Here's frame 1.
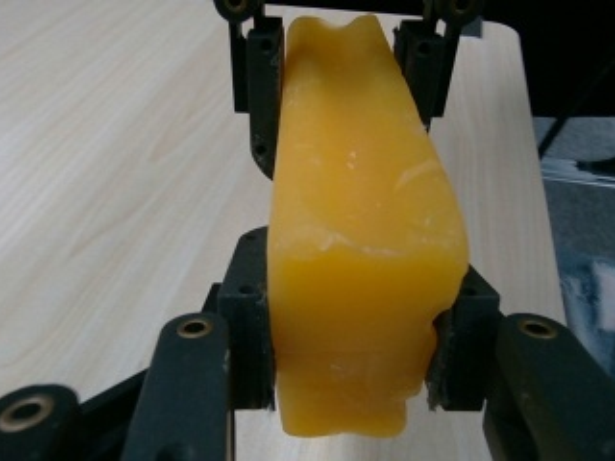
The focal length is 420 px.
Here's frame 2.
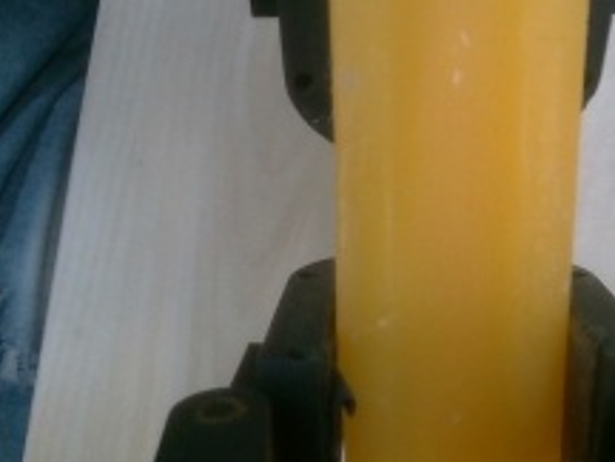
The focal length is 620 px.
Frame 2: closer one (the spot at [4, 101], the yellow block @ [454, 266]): The yellow block @ [454, 266]
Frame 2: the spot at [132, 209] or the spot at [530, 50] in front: The spot at [530, 50]
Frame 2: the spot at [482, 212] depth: 6.7 centimeters
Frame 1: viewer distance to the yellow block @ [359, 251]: 6.5 centimeters
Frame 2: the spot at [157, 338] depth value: 21.6 centimeters
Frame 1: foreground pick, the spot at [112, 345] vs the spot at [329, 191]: The spot at [329, 191]
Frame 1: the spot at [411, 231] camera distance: 6.7 centimeters
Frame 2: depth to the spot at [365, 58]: 6.7 centimeters
